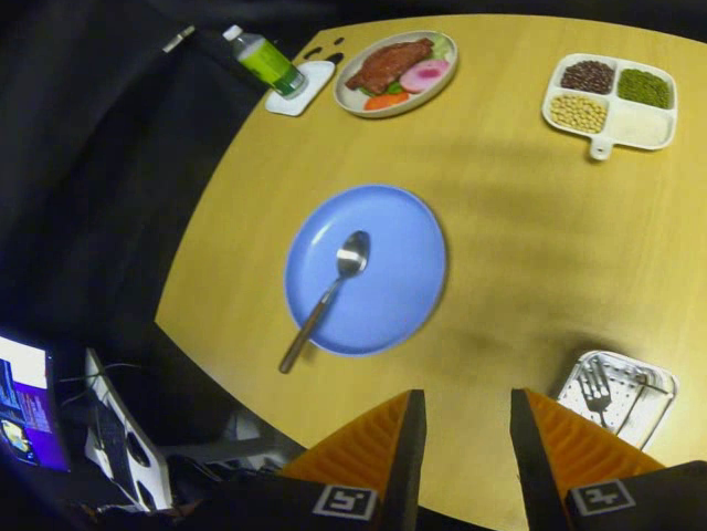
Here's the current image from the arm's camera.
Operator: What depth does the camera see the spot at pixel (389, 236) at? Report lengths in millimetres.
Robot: ~399 millimetres.
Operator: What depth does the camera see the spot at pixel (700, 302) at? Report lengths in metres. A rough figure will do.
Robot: ~0.21 metres.
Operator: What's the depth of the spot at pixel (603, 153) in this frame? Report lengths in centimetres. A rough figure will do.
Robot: ~28 centimetres.
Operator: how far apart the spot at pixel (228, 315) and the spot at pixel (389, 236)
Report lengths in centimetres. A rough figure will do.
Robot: ~29 centimetres.
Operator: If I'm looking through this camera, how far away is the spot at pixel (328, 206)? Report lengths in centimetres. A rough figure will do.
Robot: ~44 centimetres.
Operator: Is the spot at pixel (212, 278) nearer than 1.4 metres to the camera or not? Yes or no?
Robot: Yes.
